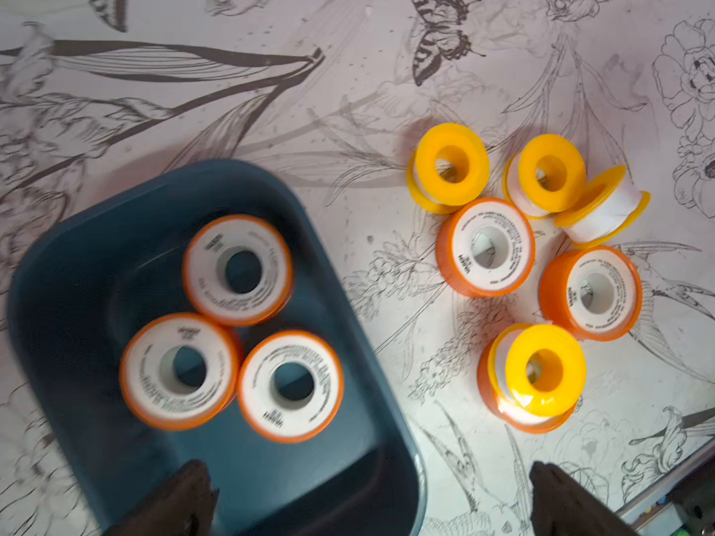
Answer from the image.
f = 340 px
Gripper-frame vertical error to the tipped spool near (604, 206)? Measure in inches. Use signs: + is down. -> -1.3
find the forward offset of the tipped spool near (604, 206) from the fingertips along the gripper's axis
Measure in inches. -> 6.8
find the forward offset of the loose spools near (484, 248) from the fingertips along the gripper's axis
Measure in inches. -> 7.8
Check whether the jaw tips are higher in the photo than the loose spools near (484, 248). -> no
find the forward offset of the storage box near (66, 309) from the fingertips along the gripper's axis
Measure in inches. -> 4.4
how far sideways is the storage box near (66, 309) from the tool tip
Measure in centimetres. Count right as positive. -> -18.2
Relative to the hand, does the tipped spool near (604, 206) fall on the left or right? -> right
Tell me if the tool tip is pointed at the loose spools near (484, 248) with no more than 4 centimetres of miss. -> no
